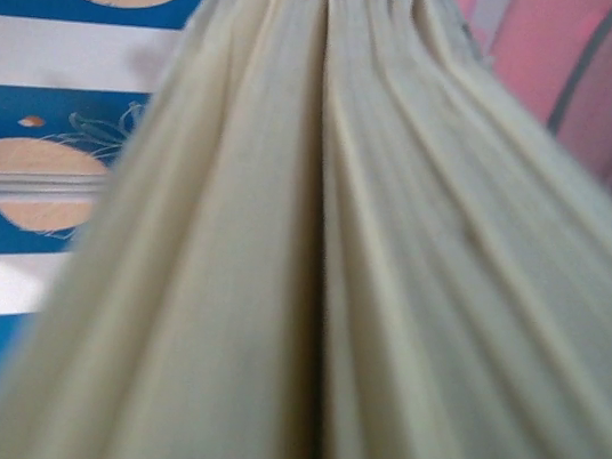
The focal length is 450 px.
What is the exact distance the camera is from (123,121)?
693mm

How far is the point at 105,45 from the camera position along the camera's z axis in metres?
0.550

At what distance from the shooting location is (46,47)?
54.6cm

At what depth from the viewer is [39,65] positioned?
22.47 inches

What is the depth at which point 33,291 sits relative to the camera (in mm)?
767

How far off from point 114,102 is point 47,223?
0.972 feet

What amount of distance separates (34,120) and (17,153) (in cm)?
11.3

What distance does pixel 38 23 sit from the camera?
512mm

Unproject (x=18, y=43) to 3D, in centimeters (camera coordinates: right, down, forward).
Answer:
(-34.1, -22.1, 53.7)

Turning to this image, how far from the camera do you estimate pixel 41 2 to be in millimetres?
488

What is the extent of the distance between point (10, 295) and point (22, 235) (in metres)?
0.104

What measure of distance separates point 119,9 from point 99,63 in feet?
0.322

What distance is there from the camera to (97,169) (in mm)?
817

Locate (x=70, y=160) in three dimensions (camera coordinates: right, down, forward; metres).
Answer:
(-0.409, -0.120, 0.781)

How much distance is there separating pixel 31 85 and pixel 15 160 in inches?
8.66

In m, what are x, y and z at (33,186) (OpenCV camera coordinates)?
(-0.488, -0.077, 0.806)

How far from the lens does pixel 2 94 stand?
612 millimetres
